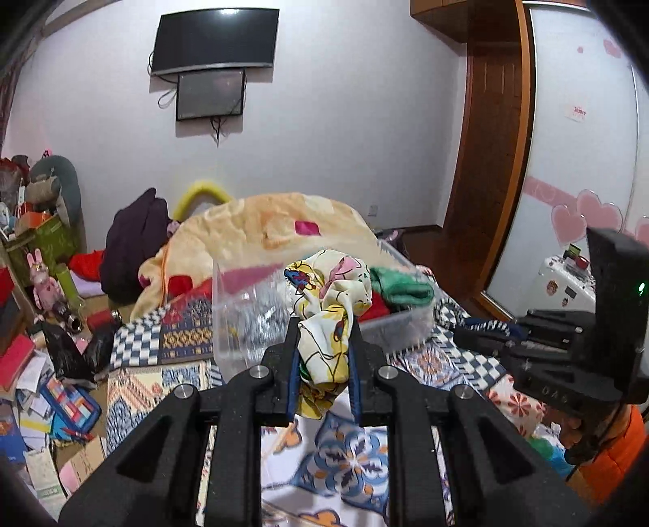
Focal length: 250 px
[request] Compared with the spot at [250, 63], is the spot at [329, 426] closer to the camera? (Y/N)
[reply] Y.
[request] Compared with the spot at [495, 99], is the printed cloth located at [329, 308] closer to the camera? (Y/N)
[reply] Y.
[request] Compared with the spot at [265, 192], is the spot at [344, 268] closer to the camera? (Y/N)
[reply] Y.
